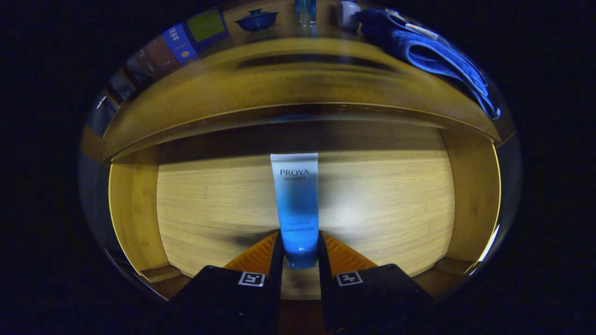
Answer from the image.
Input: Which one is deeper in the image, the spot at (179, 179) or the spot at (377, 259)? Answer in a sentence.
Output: The spot at (179, 179) is further.
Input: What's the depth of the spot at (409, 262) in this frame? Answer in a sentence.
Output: Its depth is about 131 mm.
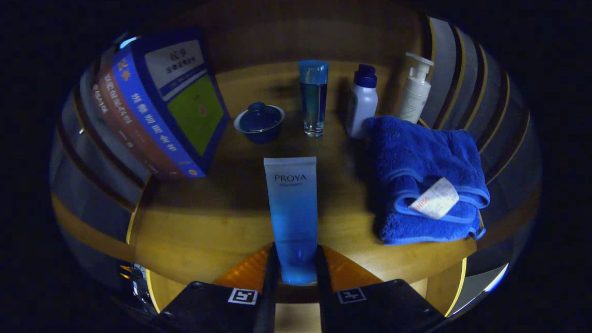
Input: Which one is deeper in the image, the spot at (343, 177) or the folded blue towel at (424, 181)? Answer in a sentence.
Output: The spot at (343, 177) is further.
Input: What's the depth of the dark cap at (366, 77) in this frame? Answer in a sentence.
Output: Its depth is about 188 mm.
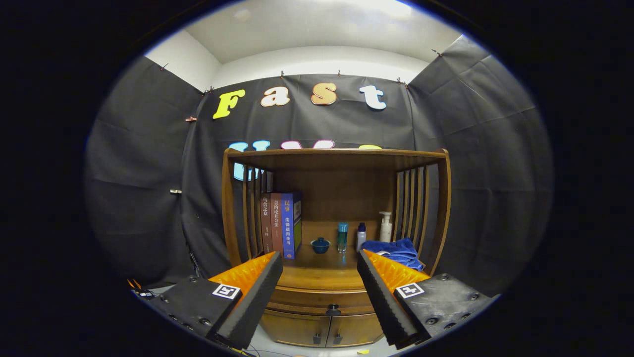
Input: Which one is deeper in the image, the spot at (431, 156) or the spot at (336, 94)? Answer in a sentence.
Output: The spot at (336, 94) is further.
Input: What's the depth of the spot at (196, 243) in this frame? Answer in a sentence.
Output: Its depth is about 949 mm.
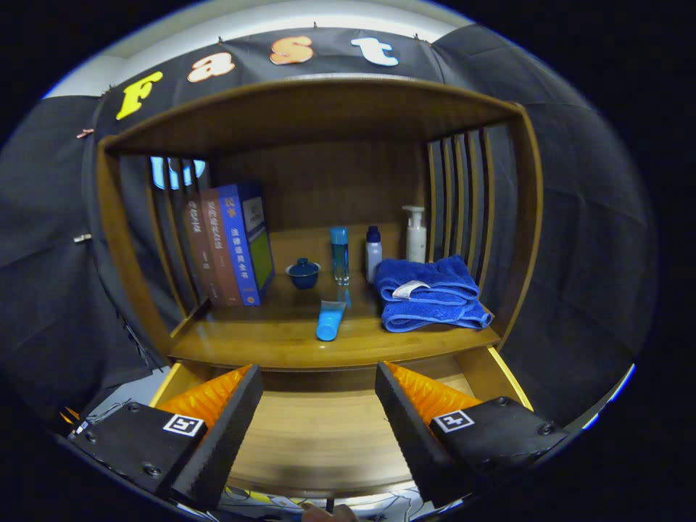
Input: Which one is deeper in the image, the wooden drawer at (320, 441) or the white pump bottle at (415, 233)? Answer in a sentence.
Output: The white pump bottle is further.
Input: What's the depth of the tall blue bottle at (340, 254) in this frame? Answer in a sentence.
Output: Its depth is about 503 mm.
